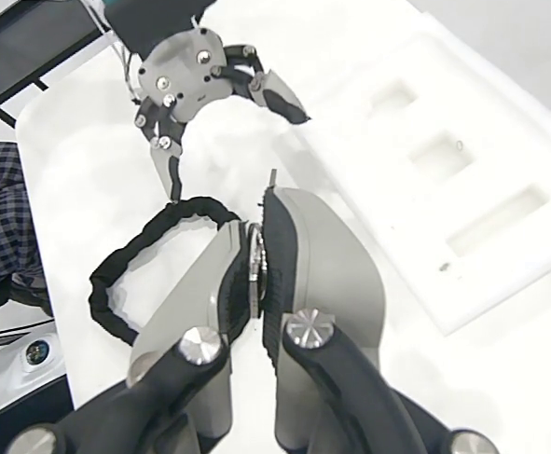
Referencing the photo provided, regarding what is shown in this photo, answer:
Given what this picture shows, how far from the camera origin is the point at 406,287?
1.438 ft

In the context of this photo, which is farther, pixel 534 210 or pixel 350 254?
pixel 534 210

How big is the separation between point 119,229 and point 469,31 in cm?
118.3

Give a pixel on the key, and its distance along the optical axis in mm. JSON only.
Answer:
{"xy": [254, 270], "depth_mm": 111}

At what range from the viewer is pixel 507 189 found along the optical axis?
41.4cm

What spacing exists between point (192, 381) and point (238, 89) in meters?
0.316

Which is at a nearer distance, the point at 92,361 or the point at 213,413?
the point at 213,413

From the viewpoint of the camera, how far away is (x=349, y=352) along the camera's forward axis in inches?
3.19

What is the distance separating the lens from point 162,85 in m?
0.355

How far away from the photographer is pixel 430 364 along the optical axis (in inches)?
15.97

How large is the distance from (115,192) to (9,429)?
58.2 centimetres

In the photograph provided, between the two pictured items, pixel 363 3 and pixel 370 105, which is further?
pixel 363 3

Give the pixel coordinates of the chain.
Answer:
[137, 255]

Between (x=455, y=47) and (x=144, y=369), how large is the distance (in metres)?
0.506

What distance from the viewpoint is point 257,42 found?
2.041ft

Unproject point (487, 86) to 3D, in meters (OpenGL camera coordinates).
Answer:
(0.217, 0.145, -0.454)

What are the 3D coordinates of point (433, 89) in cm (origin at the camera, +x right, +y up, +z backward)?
(16.9, 14.9, -47.8)

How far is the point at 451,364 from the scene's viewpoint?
1.310 feet

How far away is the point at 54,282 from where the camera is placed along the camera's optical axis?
22.79 inches
